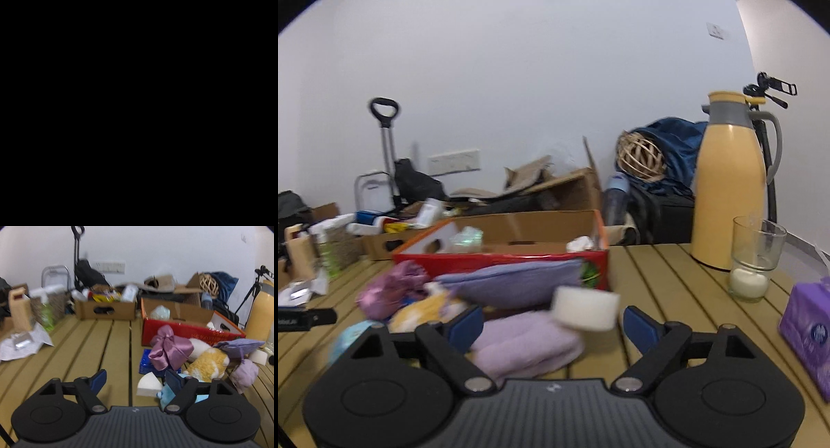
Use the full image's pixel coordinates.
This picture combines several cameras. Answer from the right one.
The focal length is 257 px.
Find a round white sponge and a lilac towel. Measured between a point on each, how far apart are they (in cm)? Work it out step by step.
Round white sponge: pixel (585, 308), depth ≈ 20.7 cm
Lilac towel: pixel (526, 341), depth ≈ 20.7 cm
Difference across the image ≈ 5.7 cm
Depth difference = 20.7 - 20.7 = 0.0 cm
Straight-line distance = √(difference across the image² + depth difference²) = √(5.7² + 0.0²) = 5.7 cm
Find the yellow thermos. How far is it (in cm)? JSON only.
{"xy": [730, 196], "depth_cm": 33.6}
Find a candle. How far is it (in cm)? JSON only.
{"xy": [754, 262], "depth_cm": 27.0}
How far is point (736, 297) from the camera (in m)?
0.298
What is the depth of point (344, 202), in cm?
109.8
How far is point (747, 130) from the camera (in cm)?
30.1
